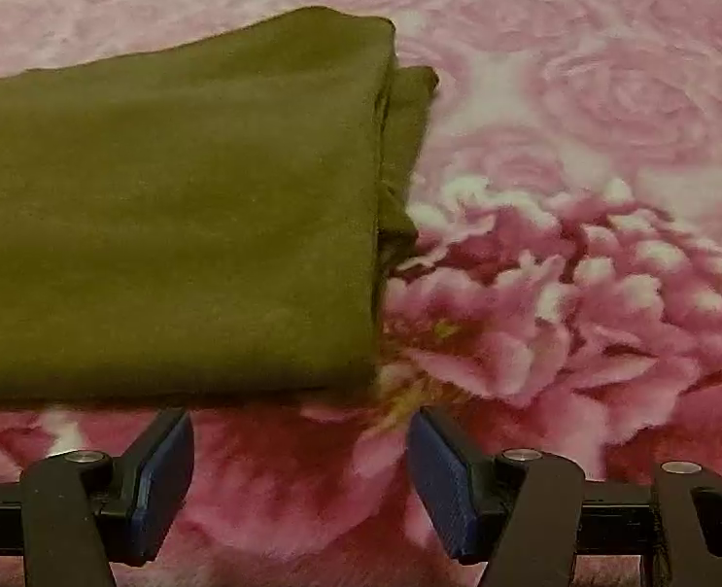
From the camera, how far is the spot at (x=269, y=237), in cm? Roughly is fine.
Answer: 25 centimeters
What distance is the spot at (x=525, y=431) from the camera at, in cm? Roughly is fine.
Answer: 21 centimeters
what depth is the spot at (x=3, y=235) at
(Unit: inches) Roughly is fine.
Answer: 10 inches
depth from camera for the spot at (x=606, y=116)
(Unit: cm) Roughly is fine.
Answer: 34 centimeters
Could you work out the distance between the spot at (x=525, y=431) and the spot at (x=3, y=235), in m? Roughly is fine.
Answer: 0.20 meters
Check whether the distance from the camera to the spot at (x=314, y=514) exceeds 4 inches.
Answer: yes
